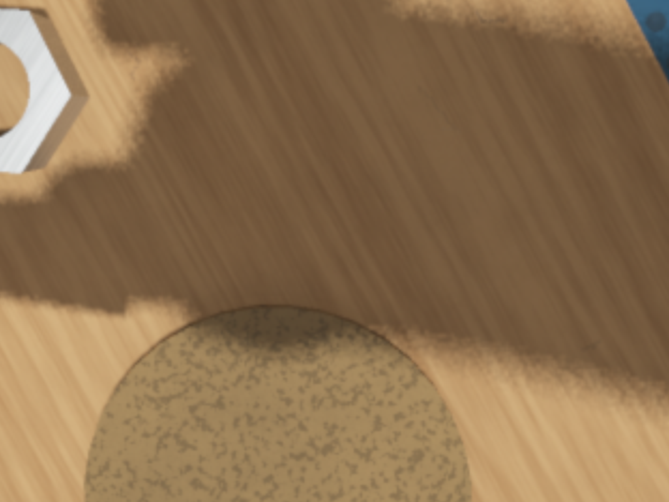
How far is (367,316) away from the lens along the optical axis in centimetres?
23.6

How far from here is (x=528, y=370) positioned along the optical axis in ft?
0.79

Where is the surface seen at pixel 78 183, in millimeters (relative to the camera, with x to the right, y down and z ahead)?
(-67, -18, 227)

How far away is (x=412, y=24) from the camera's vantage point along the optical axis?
225 millimetres

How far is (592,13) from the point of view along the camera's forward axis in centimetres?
22.7

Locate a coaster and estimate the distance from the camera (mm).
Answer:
(277, 496), 237 mm

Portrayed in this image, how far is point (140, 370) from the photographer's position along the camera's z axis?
0.758 ft

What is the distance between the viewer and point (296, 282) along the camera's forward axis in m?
0.23

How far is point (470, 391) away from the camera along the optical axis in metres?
0.24

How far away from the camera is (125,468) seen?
0.23 metres
